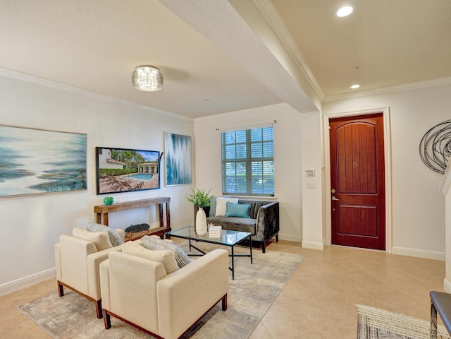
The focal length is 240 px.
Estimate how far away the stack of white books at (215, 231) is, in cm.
332.0
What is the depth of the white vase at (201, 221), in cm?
350.2
